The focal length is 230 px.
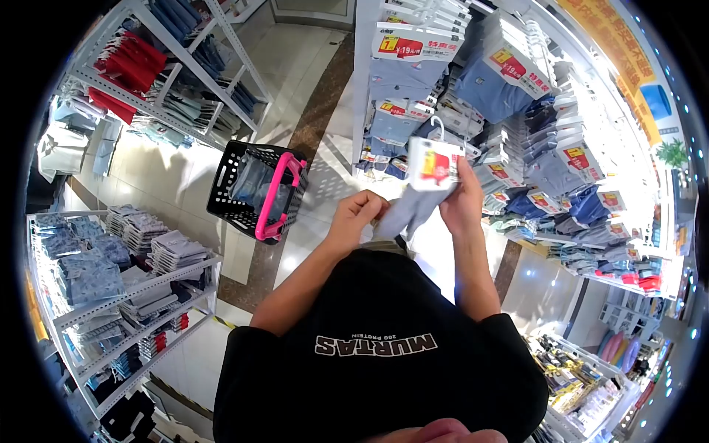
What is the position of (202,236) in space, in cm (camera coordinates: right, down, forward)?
(-136.9, 0.3, 148.5)

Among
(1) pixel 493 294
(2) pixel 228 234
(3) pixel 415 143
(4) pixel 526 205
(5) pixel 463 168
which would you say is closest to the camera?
(3) pixel 415 143

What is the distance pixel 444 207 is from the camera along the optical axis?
1.210 feet

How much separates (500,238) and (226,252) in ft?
7.50

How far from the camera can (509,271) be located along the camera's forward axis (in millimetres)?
1883

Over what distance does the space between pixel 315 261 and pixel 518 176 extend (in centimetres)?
53.5

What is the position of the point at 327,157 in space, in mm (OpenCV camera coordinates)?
(-291, -559, 1512)

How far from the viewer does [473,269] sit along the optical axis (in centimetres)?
37.0

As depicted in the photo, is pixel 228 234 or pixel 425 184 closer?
pixel 425 184

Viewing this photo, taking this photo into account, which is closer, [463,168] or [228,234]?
[463,168]

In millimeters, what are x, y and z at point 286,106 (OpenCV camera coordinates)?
(-623, -980, 1426)

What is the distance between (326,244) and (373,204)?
0.326 ft

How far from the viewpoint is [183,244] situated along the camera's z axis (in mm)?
1117

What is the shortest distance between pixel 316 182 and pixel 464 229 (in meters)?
1.33

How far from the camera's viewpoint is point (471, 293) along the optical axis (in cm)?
37.8

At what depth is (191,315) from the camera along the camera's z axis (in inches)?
51.64

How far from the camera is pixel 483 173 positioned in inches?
21.46

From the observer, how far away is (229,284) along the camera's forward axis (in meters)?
1.58

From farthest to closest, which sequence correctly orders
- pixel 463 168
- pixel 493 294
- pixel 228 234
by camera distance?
pixel 228 234 > pixel 493 294 > pixel 463 168

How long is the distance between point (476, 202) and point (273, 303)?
37.7cm

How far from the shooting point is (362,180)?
58.32 inches

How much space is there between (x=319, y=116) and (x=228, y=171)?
0.83m
